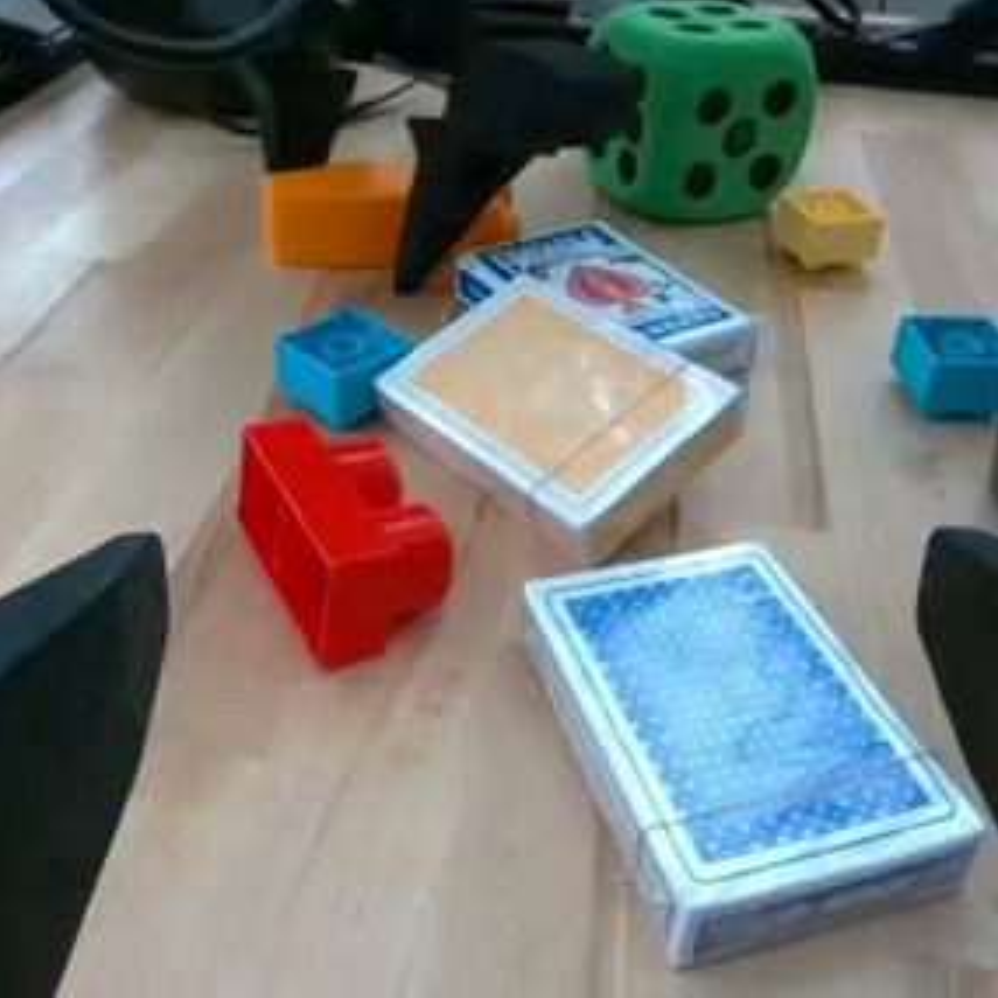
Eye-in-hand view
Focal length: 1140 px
viewer distance to the green die = 0.490 m
the red block seen at (351, 544) width, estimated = 0.042 m
